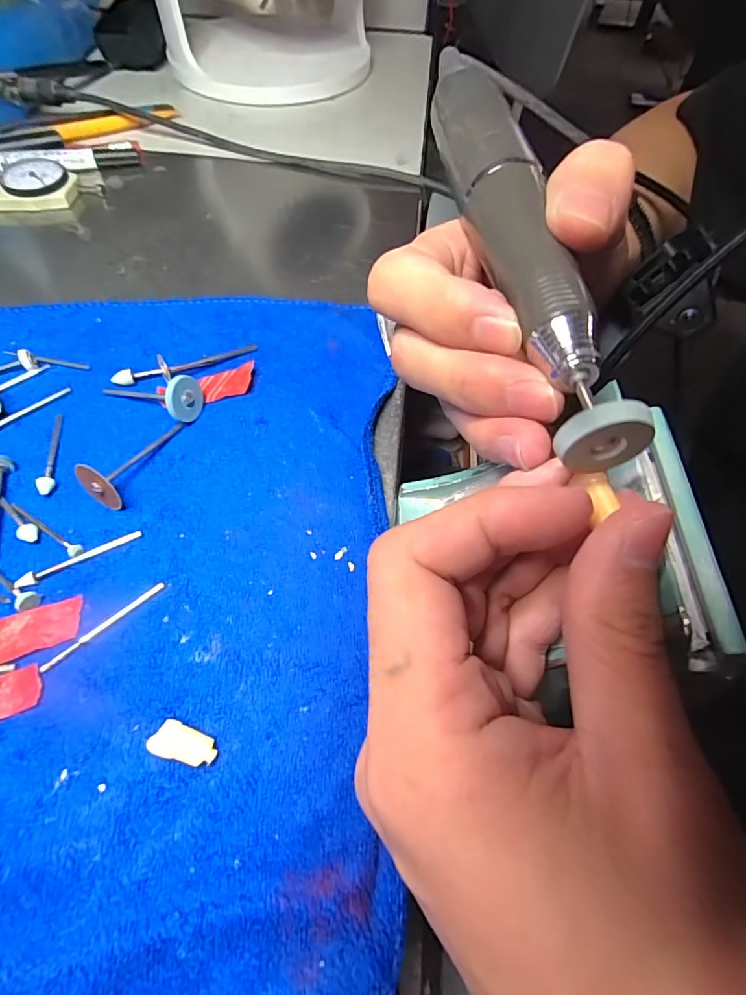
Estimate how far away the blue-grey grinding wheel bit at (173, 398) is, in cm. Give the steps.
Opposite edges: (108, 389), (194, 422)
Actual size ≈ 4.1 cm
Apparent size = √((194 − 108)² + (422 − 389)²) = 92 px
Focal length ≈ 480 px
Depth = focal length × actual size ÷ apparent size = 480 × 4.1 ÷ 92 = 21.4 cm
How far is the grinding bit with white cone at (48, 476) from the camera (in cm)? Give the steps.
Opposite edges: (57, 416), (48, 496)
Actual size ≈ 3.3 cm
Apparent size = √((57 − 48)² + (496 − 416)²) = 81 px
Depth = focal length × actual size ÷ apparent size = 480 × 3.3 ÷ 81 = 19.6 cm
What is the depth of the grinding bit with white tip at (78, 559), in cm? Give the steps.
Opposite edges: (13, 585), (141, 536)
Actual size ≈ 5.0 cm
Apparent size = √((141 − 13)² + (585 − 536)²) = 137 px
Depth = focal length × actual size ÷ apparent size = 480 × 5.0 ÷ 137 = 17.5 cm
